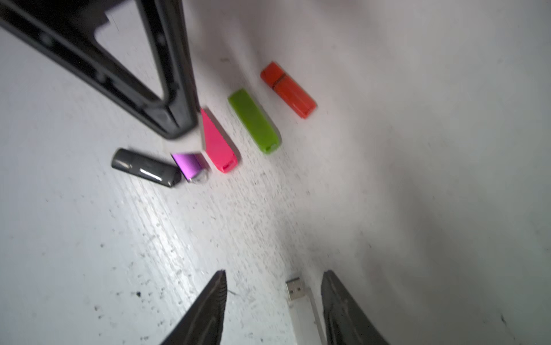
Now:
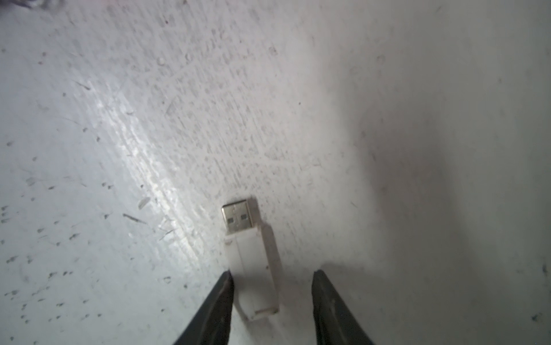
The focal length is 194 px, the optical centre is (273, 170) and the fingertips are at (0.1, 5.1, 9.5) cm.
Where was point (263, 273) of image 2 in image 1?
[312, 327]
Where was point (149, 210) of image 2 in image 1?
[242, 287]
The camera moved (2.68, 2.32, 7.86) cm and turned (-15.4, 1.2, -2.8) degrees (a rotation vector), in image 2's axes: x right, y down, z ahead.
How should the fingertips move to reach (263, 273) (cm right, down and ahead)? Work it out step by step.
Match in image 1: (312, 327)
Lens distortion: small
Corrected for the turn = (312, 327) rotated by (15.4, -1.2, 2.8) degrees = (297, 256)
Parallax in x = 297 - 263 = 34 px
Pixels from centre = 297 - 273 = 24 px
Depth = (focal length * move right - pixels from centre * move ahead) / parallax = (194 * 2.68 - 24 * 7.86) / 34 = (519.92 - 188.64) / 34 = 331.28 / 34 = 9.7 cm
Right of the camera ≈ -0.5 cm
Down from the camera ≈ 4.8 cm
From the fingertips = (right, down, depth) - fingertips = (-0.5, 4.8, 9.7) - (0.1, 5.1, 9.5) = (-0.6, -0.3, 0.2) cm
Between the fingers? yes
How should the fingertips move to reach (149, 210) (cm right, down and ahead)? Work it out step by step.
Match in image 1: (242, 287)
Lens distortion: small
Corrected for the turn = (242, 287) rotated by (15.4, -1.2, 2.8) degrees = (238, 223)
Parallax in x = 238 - 149 = 89 px
Pixels from centre = 238 - 273 = -35 px
Depth = (focal length * move right - pixels from centre * move ahead) / parallax = (194 * 2.68 - (-35) * 7.86) / 89 = (519.92 - (-275.1)) / 89 = 795.02 / 89 = 8.9 cm
Right of the camera = (x - centre x) * depth / focal length = (149 - 273) * 8.9 / 194 = -5.7 cm
Down from the camera = (y - centre y) * depth / focal length = (210 - 170) * 8.9 / 194 = 1.8 cm
From the fingertips = (right, down, depth) - fingertips = (-5.7, 1.8, 8.9) - (0.1, 5.1, 9.5) = (-5.8, -3.3, -0.6) cm
Between the fingers? no
